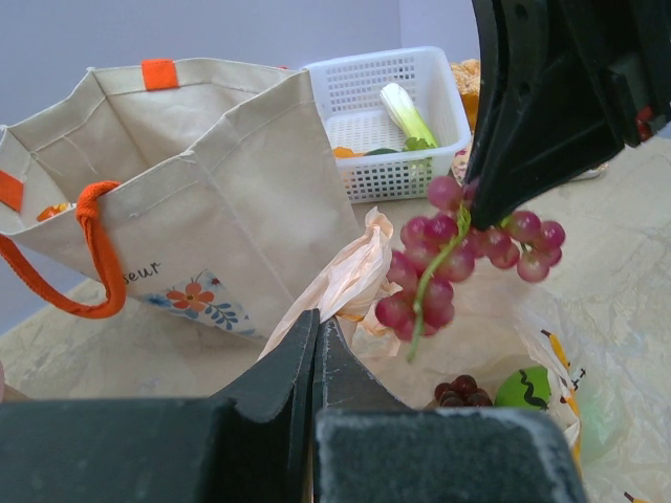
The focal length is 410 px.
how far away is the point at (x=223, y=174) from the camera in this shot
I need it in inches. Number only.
12.6
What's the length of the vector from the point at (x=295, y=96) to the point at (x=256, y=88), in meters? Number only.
0.090
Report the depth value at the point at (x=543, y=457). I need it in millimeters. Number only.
31
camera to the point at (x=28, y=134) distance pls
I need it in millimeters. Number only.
406
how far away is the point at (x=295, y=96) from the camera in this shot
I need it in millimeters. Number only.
352
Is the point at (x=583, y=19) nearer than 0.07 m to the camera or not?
nope
